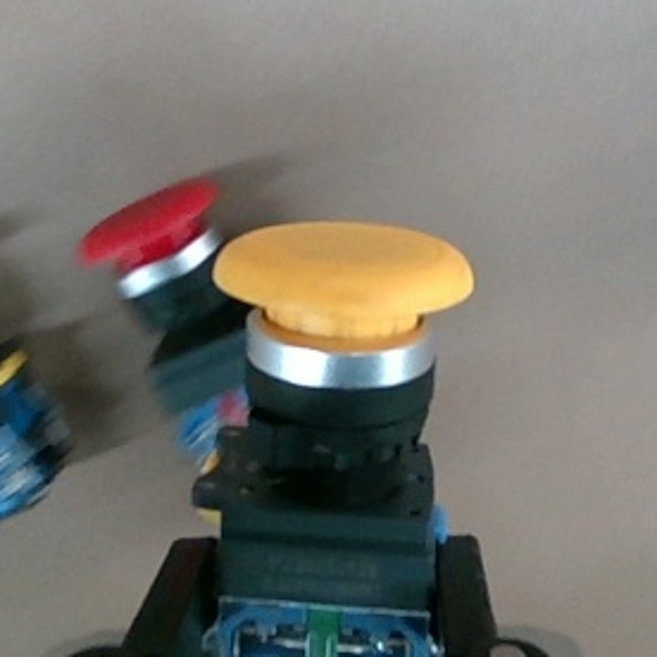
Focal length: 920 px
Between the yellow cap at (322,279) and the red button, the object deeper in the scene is the red button.
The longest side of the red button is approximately 37 mm.
